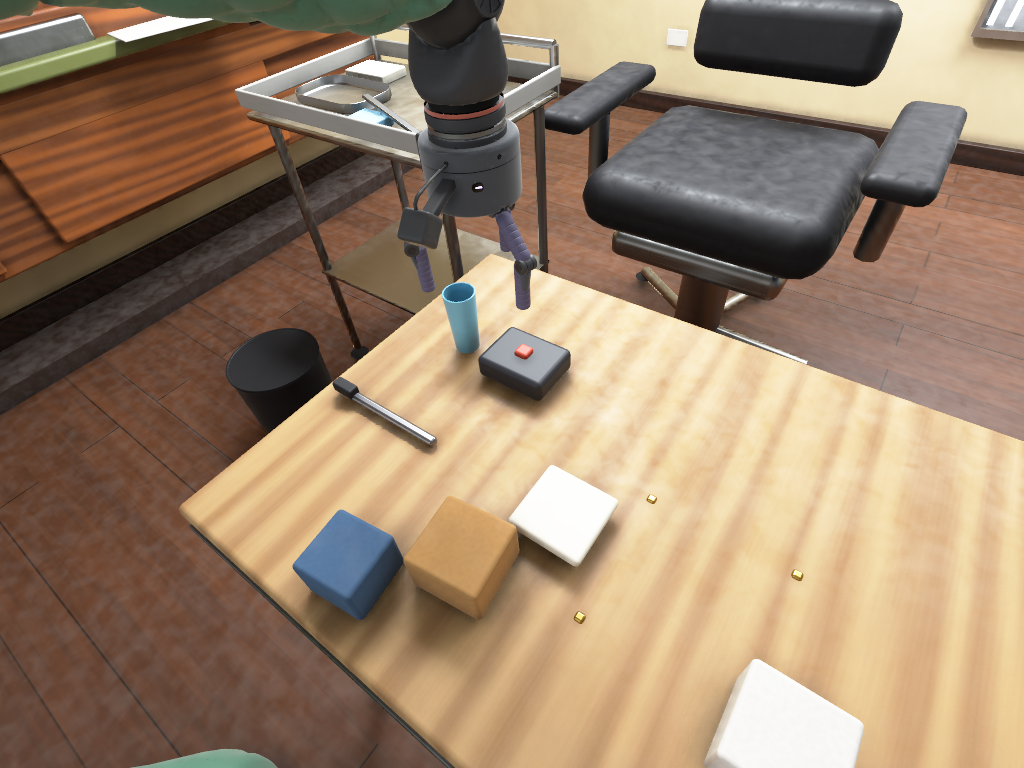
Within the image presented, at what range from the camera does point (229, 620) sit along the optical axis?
1.319m

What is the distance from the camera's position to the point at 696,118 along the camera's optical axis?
1.553 m

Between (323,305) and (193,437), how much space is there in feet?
2.334

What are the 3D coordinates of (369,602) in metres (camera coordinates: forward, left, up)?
(0.506, 0.135, -0.207)

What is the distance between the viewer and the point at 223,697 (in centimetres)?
120.1

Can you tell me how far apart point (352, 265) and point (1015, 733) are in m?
1.649

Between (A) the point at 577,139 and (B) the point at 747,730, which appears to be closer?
(B) the point at 747,730

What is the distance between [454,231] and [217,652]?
1133mm

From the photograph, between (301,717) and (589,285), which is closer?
(301,717)

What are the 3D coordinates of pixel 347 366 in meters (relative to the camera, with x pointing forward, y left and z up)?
(1.917, 0.589, 0.063)

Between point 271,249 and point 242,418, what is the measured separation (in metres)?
1.031

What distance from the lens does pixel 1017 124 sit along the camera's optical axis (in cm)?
241.7

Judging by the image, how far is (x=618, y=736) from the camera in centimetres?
43.2

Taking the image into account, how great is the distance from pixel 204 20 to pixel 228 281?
0.988 m

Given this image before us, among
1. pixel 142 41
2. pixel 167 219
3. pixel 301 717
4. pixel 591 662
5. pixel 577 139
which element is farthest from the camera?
pixel 577 139

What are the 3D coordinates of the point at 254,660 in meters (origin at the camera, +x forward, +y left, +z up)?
(1.251, 0.602, -0.647)

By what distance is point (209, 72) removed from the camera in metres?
1.950

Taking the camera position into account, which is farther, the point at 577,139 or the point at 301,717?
the point at 577,139

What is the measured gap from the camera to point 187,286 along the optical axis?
222.2 cm

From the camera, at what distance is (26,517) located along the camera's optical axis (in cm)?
156.9

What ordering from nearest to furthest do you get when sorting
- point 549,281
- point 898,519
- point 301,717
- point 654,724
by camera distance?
1. point 654,724
2. point 898,519
3. point 549,281
4. point 301,717

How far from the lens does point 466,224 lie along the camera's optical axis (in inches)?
99.66

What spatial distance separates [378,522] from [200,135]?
6.774 ft
